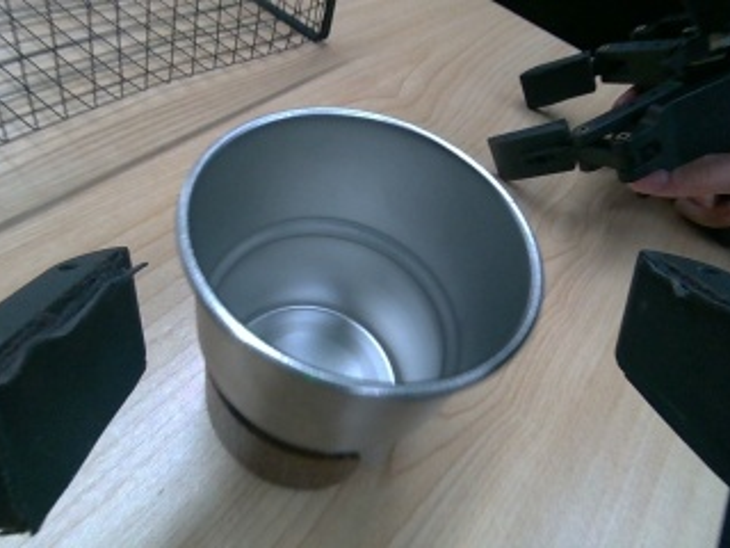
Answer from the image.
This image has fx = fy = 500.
> Does point 607,297 appear closer to the camera than the cup at 357,284 in this picture? Answer in JSON.
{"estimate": false}
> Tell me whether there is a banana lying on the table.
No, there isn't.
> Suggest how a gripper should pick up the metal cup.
Grip it gently around its sides, keeping it upright.
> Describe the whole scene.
A metal cup with a brown band around its lower part stands on a light wood-grain table between two dark gripper jaws. A black wire-mesh basket is partly visible at the upper left. At the upper right, another black gripper is seen with part of a person's hand.
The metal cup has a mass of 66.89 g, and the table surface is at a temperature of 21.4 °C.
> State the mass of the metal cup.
The metal cup has a mass of 66.89 g.
